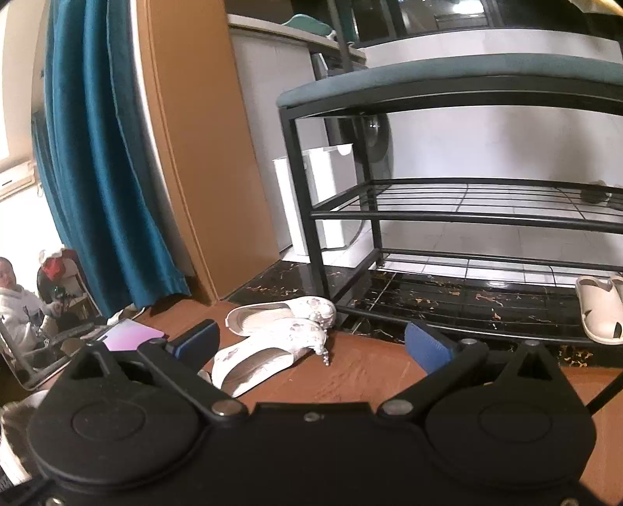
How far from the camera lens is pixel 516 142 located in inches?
49.54

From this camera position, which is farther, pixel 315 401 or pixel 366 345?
pixel 366 345

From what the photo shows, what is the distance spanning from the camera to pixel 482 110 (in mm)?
1299

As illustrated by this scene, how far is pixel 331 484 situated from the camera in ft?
0.12

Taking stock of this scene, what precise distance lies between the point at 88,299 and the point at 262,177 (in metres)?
2.04

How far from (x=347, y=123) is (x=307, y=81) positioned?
11.32 inches

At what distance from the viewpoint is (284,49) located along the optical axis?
1.00 m

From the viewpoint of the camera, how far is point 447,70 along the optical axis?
0.29 m

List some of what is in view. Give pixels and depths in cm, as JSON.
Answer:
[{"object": "black shoe rack", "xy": [467, 216], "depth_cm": 37.3}]

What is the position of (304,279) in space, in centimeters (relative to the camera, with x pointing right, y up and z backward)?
(-2.8, -7.1, -85.8)

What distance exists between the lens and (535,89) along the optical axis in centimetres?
23.9

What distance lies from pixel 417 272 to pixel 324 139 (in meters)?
0.80

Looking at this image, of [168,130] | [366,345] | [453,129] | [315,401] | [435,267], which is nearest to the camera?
[315,401]

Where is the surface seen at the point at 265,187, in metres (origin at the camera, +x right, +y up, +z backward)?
(-0.163, 0.228, -0.964)

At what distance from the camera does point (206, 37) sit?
25.85 inches

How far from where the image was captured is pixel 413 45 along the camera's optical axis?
4.466 feet

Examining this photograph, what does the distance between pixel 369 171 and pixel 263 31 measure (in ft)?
2.44

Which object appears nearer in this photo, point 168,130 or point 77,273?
point 168,130
